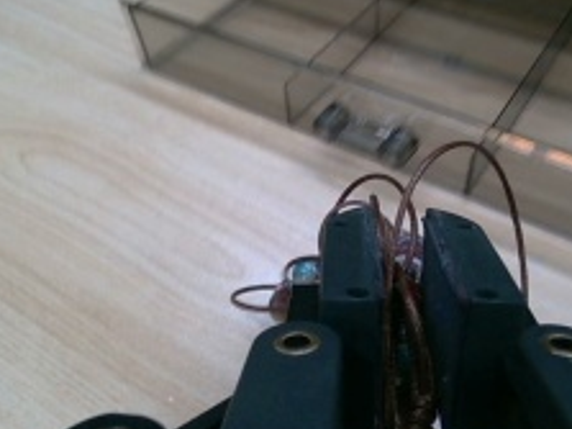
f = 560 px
closer to camera: the spot at pixel (109, 296) or the spot at pixel (103, 173)?
the spot at pixel (109, 296)
distance from camera to the small knob at (362, 129)? Spell it out.
one hundred eighty-three millimetres
the camera and the spot at pixel (480, 232) more than 200 millimetres apart? Return a boolean.
false
The spot at pixel (50, 165) is how far from the camera? Spell it out.
two hundred eleven millimetres
How much distance separates the camera from the spot at pixel (252, 389)? Spell it out.
sixty-four millimetres
Estimate depth: the spot at pixel (311, 8). Spell it out.
two hundred sixty-nine millimetres
Give the depth of the spot at pixel (516, 204) relative to the camera. Spell it out.
one hundred sixty-eight millimetres
